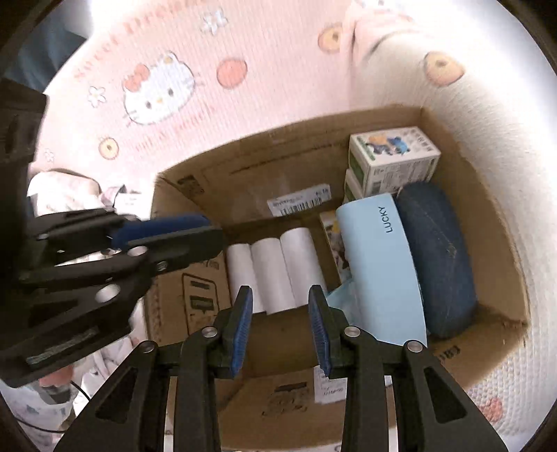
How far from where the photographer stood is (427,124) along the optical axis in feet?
0.569

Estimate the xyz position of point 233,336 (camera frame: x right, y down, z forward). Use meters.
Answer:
(-0.018, 0.041, 0.076)

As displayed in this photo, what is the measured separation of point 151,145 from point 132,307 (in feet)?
1.613

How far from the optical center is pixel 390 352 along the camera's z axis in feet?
0.213

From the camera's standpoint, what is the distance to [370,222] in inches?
7.68

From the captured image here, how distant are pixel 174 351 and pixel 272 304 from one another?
0.198 meters

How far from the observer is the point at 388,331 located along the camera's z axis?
0.540 ft

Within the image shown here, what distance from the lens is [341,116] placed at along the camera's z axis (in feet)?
0.582

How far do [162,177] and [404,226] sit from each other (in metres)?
0.252

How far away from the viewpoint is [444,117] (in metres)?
0.154

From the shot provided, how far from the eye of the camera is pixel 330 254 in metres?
0.292

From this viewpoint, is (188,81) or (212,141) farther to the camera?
(212,141)

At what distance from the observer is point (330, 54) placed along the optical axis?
30.2 centimetres

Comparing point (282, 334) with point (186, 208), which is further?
point (282, 334)

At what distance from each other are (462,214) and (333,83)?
0.348m

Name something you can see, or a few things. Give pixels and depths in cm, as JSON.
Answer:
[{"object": "open cardboard box", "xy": [181, 195], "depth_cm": 21.7}, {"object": "dark blue case", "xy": [439, 250], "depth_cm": 16.7}, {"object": "white barcode label", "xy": [299, 203], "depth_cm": 27.8}, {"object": "light blue case marked LUCKY", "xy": [379, 264], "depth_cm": 18.3}]

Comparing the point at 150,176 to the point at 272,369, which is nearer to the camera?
the point at 272,369

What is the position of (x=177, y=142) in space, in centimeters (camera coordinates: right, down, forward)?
(-23.4, -21.1, 42.5)
